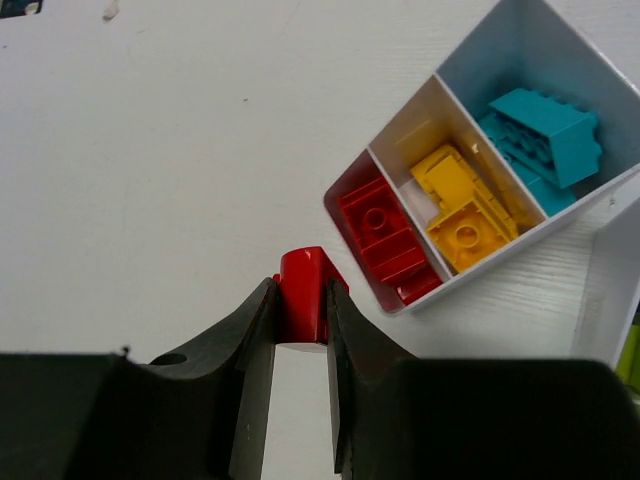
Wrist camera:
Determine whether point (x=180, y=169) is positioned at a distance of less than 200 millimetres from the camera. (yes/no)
no

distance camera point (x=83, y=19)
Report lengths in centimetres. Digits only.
51.6

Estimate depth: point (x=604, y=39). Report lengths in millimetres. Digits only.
271

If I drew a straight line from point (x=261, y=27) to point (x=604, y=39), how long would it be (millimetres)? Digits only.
296

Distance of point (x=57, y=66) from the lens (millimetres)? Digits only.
528

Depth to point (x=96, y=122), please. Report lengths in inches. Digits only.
18.9

